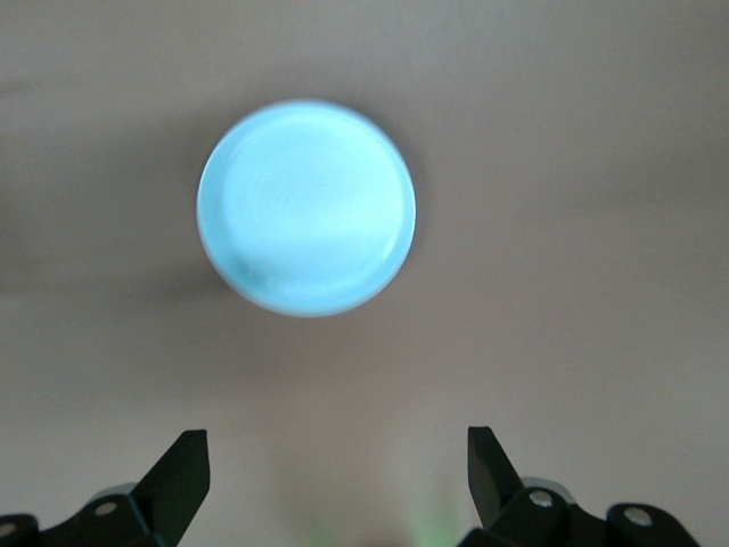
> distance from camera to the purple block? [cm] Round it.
This image doesn't seem to have a purple block in it.
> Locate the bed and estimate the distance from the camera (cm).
There isn't a bed in this view.
